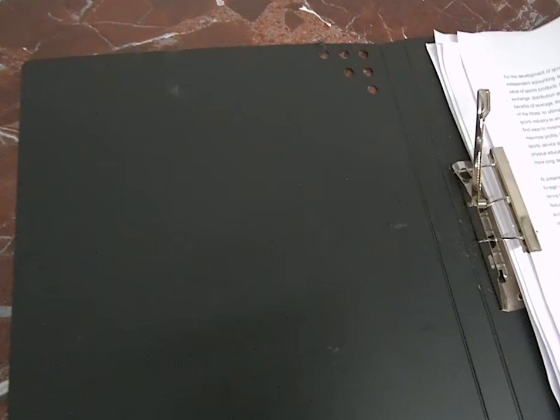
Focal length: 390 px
| camera range to the folder near <226, 266> | 23.4 centimetres |
| deeper of the point at <495, 405> and the point at <168, 29> | the point at <168, 29> |
| the point at <126, 85> depth value | 28.5 centimetres |
